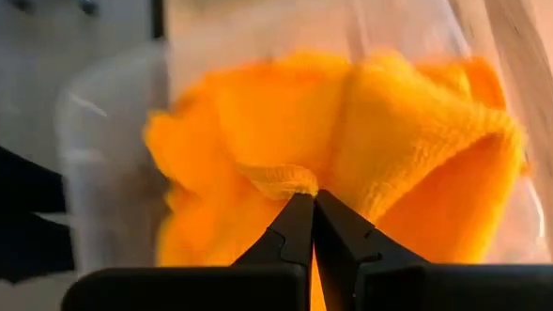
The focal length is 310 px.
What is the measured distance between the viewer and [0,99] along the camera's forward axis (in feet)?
4.400

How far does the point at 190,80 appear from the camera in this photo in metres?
0.370

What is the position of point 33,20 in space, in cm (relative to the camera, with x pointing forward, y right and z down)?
(138.1, -108.4, -60.3)

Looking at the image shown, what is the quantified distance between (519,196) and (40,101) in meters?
1.605

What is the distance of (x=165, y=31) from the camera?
1.278 ft

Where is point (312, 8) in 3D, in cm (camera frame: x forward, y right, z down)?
(35.4, 4.2, -17.2)

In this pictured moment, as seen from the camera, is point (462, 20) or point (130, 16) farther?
point (130, 16)

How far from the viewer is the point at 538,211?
276 mm

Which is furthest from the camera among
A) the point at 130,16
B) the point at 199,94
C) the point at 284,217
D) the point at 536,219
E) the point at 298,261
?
the point at 130,16

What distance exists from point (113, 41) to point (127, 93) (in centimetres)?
110.1

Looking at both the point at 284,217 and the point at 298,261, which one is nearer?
the point at 298,261

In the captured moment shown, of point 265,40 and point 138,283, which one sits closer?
point 138,283

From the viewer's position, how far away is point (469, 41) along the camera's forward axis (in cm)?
31.3

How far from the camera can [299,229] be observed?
73 mm

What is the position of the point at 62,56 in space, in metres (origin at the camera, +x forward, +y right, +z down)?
(1.316, -0.911, -0.420)

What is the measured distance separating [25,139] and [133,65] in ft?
4.024

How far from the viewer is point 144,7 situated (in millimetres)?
1297

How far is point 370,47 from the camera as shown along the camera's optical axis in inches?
13.12

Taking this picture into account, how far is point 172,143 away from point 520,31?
1.178ft

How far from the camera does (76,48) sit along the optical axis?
131.1cm

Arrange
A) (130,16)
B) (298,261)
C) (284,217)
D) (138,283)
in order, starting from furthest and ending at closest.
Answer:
(130,16) > (284,217) > (298,261) > (138,283)

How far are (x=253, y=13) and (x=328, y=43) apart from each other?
0.328ft

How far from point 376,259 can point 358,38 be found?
32.5 centimetres
